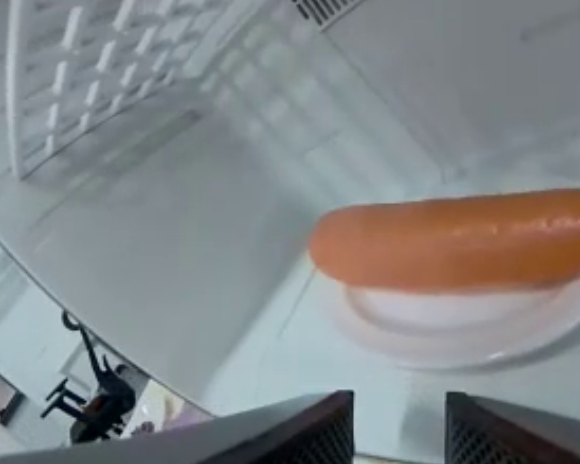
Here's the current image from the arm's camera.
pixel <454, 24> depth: 15.2 cm
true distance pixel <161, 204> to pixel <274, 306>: 12.0 cm
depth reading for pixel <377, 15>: 17.5 cm
